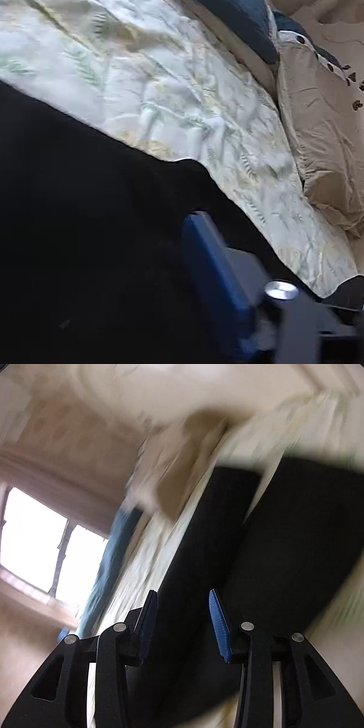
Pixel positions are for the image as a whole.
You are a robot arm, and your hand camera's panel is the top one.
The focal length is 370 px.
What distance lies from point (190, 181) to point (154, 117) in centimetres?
9.0

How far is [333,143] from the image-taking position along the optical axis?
0.801 metres

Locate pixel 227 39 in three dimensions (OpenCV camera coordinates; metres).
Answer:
(0.121, -0.332, 0.829)

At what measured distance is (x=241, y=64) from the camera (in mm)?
872

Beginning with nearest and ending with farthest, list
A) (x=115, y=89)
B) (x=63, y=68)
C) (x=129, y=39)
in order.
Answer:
(x=63, y=68)
(x=115, y=89)
(x=129, y=39)

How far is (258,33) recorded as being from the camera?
854 millimetres

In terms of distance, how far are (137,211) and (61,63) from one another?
141 mm

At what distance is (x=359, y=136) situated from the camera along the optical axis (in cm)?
102.9

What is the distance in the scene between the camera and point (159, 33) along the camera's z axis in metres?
0.502

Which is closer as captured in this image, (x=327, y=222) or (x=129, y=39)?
(x=129, y=39)

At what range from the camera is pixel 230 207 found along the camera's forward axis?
1.184ft

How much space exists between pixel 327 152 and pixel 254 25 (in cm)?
35.2

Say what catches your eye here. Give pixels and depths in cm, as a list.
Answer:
- beige pillow [320,128]: 81.6 cm

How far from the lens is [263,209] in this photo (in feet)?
1.719

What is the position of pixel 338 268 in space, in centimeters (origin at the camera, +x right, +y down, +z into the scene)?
(34.3, 19.2, 72.3)

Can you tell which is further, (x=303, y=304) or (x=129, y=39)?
(x=129, y=39)

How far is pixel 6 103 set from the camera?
0.179 metres
